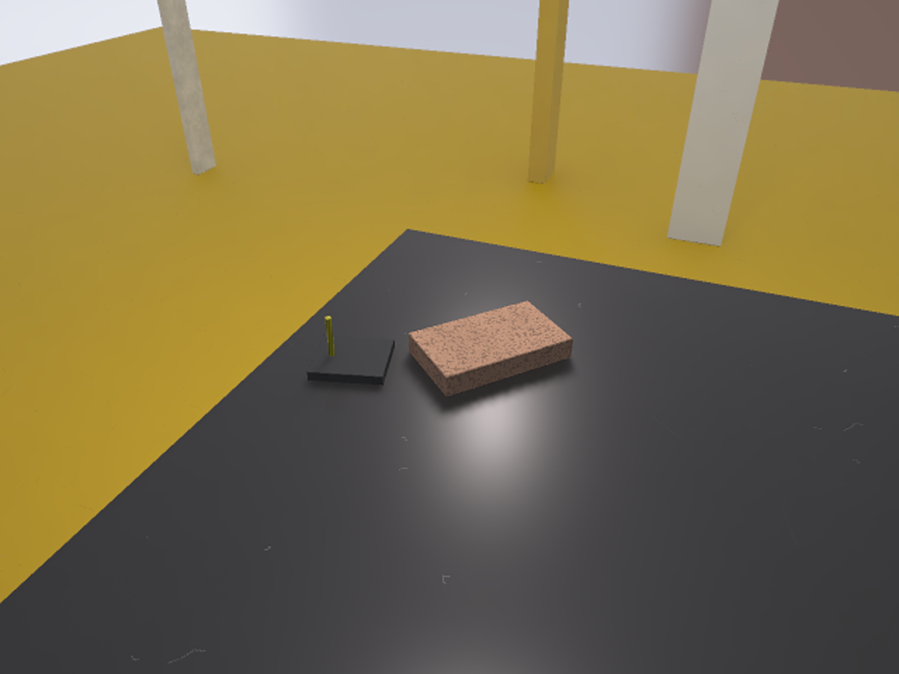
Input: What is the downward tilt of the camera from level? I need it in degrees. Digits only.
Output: 33
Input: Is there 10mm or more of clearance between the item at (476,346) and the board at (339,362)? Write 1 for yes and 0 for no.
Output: 1
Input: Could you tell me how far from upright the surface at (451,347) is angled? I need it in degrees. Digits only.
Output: 90
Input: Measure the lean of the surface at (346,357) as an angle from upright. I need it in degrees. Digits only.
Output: 90
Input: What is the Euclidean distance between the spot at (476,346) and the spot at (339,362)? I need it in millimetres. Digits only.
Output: 124
